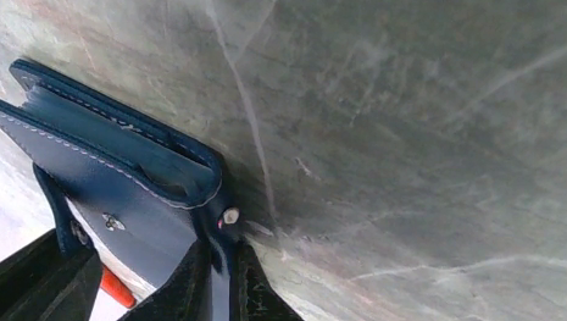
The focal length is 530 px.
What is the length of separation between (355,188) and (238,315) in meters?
0.031

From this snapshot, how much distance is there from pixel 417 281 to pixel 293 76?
0.191ft

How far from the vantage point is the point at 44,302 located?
0.146 m

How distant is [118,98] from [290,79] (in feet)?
0.208

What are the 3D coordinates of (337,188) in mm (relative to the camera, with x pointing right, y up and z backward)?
(10, -6, -102)

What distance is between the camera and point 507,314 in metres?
0.103

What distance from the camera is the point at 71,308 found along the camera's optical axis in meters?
0.156

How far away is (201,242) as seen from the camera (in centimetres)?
13.5

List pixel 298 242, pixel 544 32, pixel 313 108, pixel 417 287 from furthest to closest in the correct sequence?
pixel 298 242 > pixel 417 287 > pixel 313 108 > pixel 544 32

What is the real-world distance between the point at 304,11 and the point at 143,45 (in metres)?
0.044

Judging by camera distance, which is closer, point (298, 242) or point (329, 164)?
point (329, 164)

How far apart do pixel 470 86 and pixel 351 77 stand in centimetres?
1.7

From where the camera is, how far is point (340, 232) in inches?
4.60

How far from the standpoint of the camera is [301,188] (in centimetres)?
11.1

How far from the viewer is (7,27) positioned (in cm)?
13.5

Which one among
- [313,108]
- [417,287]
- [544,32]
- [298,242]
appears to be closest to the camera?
[544,32]

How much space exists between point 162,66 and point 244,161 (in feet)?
0.090

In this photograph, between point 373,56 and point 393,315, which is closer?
point 373,56

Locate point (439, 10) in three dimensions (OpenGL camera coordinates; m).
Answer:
(0.017, 0.016, -0.058)

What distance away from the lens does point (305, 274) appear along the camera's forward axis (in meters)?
0.155

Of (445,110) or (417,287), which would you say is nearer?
(445,110)

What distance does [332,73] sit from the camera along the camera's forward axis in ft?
0.251

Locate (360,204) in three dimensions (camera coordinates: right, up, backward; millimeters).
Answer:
(15, -9, -103)
